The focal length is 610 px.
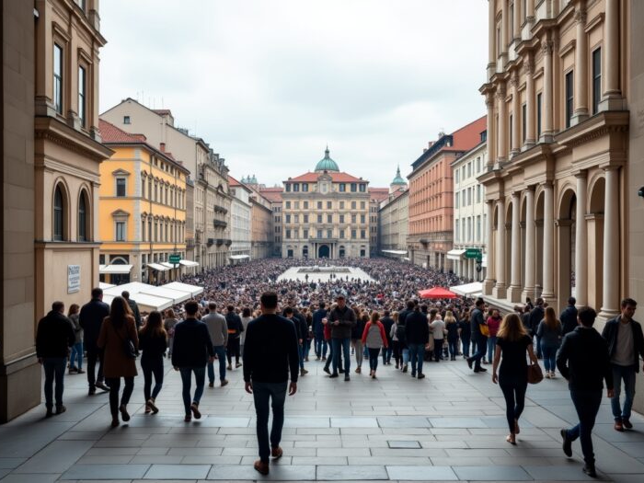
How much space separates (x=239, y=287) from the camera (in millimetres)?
43639

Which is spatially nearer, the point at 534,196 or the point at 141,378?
the point at 141,378

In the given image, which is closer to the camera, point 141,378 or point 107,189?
point 141,378

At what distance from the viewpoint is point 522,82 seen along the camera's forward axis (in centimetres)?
2249

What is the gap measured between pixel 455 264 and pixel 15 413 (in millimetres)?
52942

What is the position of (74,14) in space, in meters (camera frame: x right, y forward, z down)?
(-6.55, 16.27, -6.00)

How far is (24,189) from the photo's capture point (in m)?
9.43

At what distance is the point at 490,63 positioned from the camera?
25916 mm

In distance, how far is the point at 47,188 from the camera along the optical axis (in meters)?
14.5

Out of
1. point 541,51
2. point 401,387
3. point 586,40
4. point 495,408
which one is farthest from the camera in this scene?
point 541,51

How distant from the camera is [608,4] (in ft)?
46.0

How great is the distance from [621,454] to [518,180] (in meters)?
16.2

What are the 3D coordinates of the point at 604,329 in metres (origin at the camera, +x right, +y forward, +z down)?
(3.95, 8.54, 1.23)

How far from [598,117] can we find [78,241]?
44.2 ft

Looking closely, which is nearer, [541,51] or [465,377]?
[465,377]

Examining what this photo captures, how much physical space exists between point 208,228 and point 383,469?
223ft

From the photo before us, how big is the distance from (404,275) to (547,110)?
3910 cm

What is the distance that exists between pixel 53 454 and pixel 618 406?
24.0ft

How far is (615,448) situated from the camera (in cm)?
747

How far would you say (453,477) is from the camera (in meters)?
6.42

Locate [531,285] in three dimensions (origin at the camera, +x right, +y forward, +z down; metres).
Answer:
(7.20, 21.06, 1.52)

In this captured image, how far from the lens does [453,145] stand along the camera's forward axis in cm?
6577

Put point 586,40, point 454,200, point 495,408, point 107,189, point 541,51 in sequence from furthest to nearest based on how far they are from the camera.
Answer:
point 454,200, point 107,189, point 541,51, point 586,40, point 495,408
